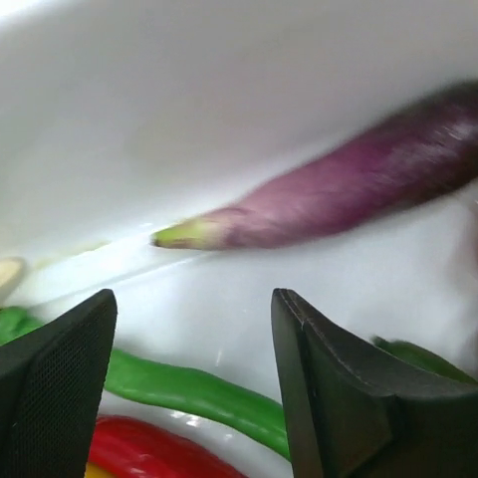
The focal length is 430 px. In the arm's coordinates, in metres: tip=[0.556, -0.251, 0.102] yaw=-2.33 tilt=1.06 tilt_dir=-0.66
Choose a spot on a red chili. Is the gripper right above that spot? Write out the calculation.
Red chili: pixel (134, 450)
Where the gripper would land: (221, 306)
Gap right in the picture ≈ -0.037 m
Gap up in the picture ≈ -0.067 m
Picture right, in the arm's axes = (cos(yaw), sin(yaw)) = (cos(-2.33), sin(-2.33)) = (-0.688, -0.725)
Picture up, in the arm's axes = (-sin(yaw), cos(yaw)) = (0.725, -0.688)
Move = gap right * picture right + gap up * picture up = -0.037 * (-0.688, -0.725) + (-0.067) * (0.725, -0.688) = (-0.023, 0.073) m
New position = tip + move = (0.556, -0.251) + (-0.023, 0.073) = (0.533, -0.178) m
Distance to move = sqrt((-0.023)^2 + 0.073^2) = 0.077 m
Lined up (within 0.02 m)? 0.077 >= 0.02, so no
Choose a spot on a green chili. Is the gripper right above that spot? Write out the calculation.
Green chili: pixel (182, 388)
Where the gripper would land: (221, 306)
Gap right in the picture ≈ -0.017 m
Gap up in the picture ≈ -0.039 m
Picture right, in the arm's axes = (cos(yaw), sin(yaw)) = (cos(-2.33), sin(-2.33)) = (-0.688, -0.725)
Picture up, in the arm's axes = (-sin(yaw), cos(yaw)) = (0.725, -0.688)
Move = gap right * picture right + gap up * picture up = -0.017 * (-0.688, -0.725) + (-0.039) * (0.725, -0.688) = (-0.017, 0.039) m
New position = tip + move = (0.556, -0.251) + (-0.017, 0.039) = (0.539, -0.212) m
Distance to move = sqrt((-0.017)^2 + 0.039^2) = 0.043 m
Lined up (within 0.02 m)? 0.043 >= 0.02, so no
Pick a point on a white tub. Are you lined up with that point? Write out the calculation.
White tub: pixel (79, 161)
Where the gripper would land: (221, 306)
Gap right in the picture ≈ -0.045 m
Gap up in the picture ≈ 0.052 m
Picture right, in the arm's axes = (cos(yaw), sin(yaw)) = (cos(-2.33), sin(-2.33)) = (-0.688, -0.725)
Picture up, in the arm's axes = (-sin(yaw), cos(yaw)) = (0.725, -0.688)
Move = gap right * picture right + gap up * picture up = -0.045 * (-0.688, -0.725) + 0.052 * (0.725, -0.688) = (0.069, -0.003) m
New position = tip + move = (0.556, -0.251) + (0.069, -0.003) = (0.625, -0.254) m
Distance to move = sqrt(0.069^2 + (-0.003)^2) = 0.069 m
Lined up (within 0.02 m)? 0.069 >= 0.02, so no
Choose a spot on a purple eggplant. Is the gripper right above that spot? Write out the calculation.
Purple eggplant: pixel (440, 141)
Where the gripper would land: (221, 306)
Gap right in the picture ≈ 0.099 m
Gap up in the picture ≈ 0.066 m
Picture right, in the arm's axes = (cos(yaw), sin(yaw)) = (cos(-2.33), sin(-2.33)) = (-0.688, -0.725)
Picture up, in the arm's axes = (-sin(yaw), cos(yaw)) = (0.725, -0.688)
Move = gap right * picture right + gap up * picture up = 0.099 * (-0.688, -0.725) + 0.066 * (0.725, -0.688) = (-0.020, -0.117) m
New position = tip + move = (0.556, -0.251) + (-0.020, -0.117) = (0.536, -0.368) m
Distance to move = sqrt((-0.020)^2 + (-0.117)^2) = 0.119 m
Lined up (within 0.02 m)? 0.119 >= 0.02, so no
